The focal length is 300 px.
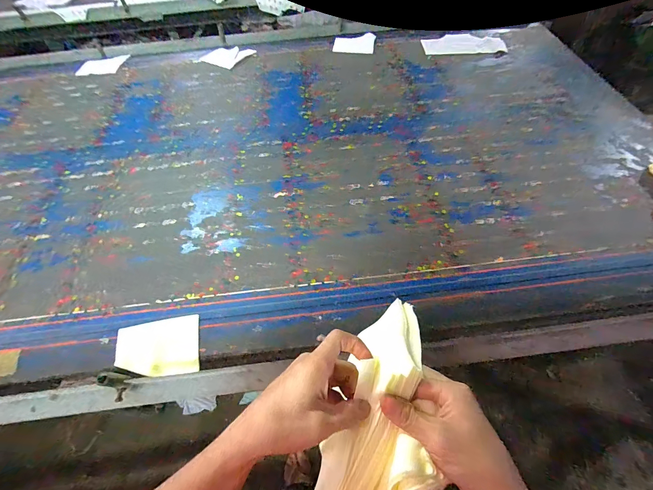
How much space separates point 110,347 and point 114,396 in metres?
0.10

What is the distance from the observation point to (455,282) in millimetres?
619

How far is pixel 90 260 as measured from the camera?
2.268 ft

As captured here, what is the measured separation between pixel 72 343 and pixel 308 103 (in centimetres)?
88.8

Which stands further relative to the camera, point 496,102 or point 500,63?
point 500,63

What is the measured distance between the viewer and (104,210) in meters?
0.76

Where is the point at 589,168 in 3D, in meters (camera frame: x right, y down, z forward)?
(0.696, -0.203, 0.801)

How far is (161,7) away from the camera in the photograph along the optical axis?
5.640ft

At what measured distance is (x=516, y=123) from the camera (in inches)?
35.77

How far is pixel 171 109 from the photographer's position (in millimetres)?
1018

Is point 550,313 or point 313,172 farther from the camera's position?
point 313,172

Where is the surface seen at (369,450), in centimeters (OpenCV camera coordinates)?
(4.0, 19.1, 28.0)

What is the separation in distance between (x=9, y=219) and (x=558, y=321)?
1227 millimetres

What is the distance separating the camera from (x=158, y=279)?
640 mm

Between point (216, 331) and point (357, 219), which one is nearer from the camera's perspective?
point (216, 331)

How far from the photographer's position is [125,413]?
52.3 centimetres

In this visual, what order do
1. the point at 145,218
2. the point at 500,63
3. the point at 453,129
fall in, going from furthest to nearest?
1. the point at 500,63
2. the point at 453,129
3. the point at 145,218

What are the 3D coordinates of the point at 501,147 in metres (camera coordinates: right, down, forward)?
(0.491, -0.273, 0.846)

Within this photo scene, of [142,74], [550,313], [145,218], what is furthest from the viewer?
[142,74]

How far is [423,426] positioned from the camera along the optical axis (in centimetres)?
26.8

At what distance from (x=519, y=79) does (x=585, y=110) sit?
0.26 metres

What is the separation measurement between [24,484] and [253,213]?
22.88 inches

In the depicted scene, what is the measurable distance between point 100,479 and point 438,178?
0.91 metres
